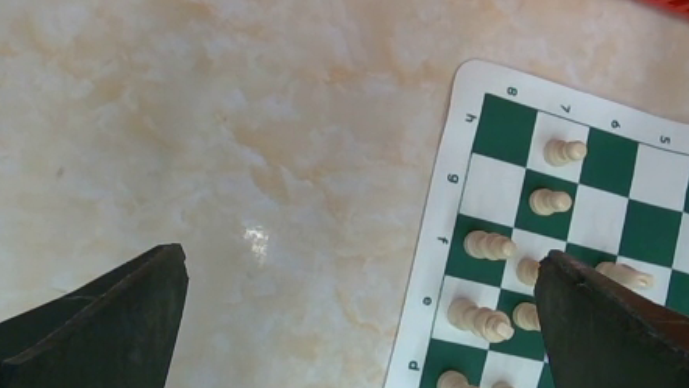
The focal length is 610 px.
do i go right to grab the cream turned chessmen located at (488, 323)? yes
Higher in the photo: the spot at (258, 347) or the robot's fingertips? The robot's fingertips.
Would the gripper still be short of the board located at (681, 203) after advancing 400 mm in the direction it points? no
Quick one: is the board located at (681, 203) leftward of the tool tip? no
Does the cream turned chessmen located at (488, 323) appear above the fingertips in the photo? No.
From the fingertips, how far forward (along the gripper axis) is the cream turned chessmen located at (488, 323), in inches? Approximately 2.6 in.
